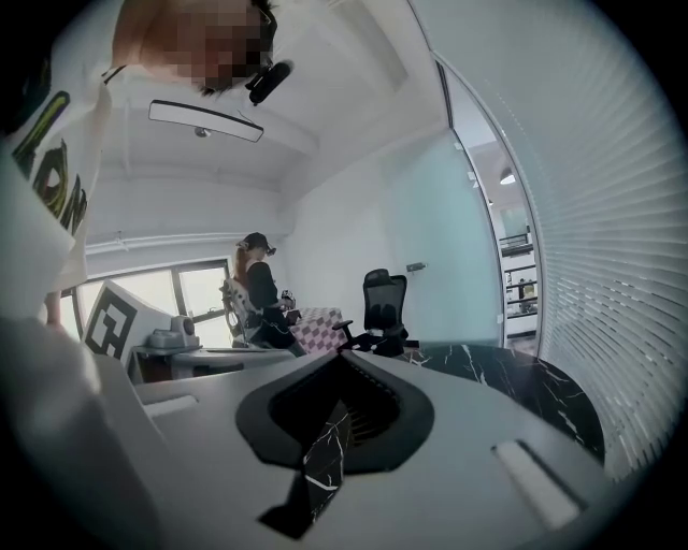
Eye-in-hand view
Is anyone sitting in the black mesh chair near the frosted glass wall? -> No, the black mesh chair is empty.
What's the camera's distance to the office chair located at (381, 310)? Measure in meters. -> 1.56
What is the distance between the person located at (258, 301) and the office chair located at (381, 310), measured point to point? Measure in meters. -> 1.10
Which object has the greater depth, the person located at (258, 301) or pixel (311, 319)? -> pixel (311, 319)
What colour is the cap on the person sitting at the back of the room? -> The seated person's cap is black.
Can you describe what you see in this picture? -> A fisheye view of a bright white room shows someone leaning in close at the upper left, a person in dark clothes seated by a checkered surface near the windows, a dark chair, a black marble-patterned tabletop, a frosted glass wall and window blinds on the right.
